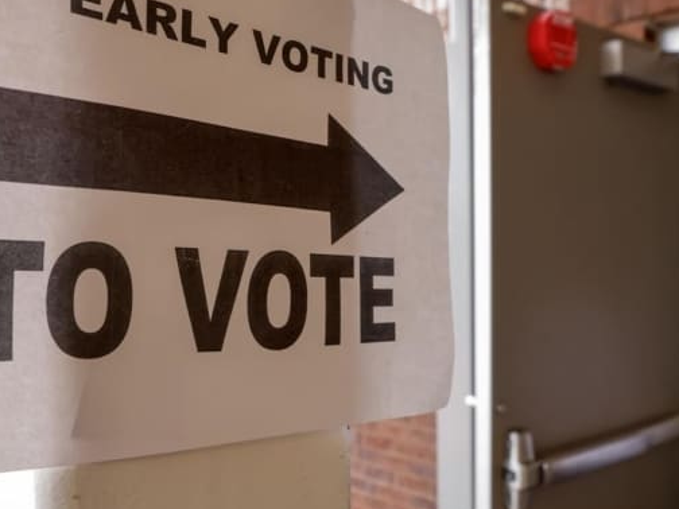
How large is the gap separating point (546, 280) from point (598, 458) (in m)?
0.51

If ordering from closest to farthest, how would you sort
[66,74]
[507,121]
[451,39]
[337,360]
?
[66,74] < [337,360] < [507,121] < [451,39]

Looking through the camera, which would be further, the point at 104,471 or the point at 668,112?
the point at 668,112

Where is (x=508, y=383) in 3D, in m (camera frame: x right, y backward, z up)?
(0.42, -1.75, -0.32)

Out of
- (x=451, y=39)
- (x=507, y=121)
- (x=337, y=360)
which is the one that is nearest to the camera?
(x=337, y=360)

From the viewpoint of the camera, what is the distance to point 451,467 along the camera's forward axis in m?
2.47

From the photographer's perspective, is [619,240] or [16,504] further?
[619,240]

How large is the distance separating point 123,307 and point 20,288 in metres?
0.07

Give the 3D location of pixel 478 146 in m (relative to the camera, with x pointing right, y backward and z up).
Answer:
(0.34, -1.75, 0.26)

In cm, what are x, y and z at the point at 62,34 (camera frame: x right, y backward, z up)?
(-20, -59, 16)

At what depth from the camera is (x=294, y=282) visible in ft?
2.27

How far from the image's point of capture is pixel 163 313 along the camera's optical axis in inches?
24.3

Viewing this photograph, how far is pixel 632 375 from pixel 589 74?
871mm

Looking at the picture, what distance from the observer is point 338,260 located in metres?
0.72

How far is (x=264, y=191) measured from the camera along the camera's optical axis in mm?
683

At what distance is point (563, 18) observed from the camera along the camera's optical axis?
6.02 ft

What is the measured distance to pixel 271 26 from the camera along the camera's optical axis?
2.31ft

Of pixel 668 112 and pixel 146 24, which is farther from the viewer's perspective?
pixel 668 112

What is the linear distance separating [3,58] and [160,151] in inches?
4.8

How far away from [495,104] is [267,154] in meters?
1.17

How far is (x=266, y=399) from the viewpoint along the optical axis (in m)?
0.67

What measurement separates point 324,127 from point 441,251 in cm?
19

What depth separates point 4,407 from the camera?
54cm
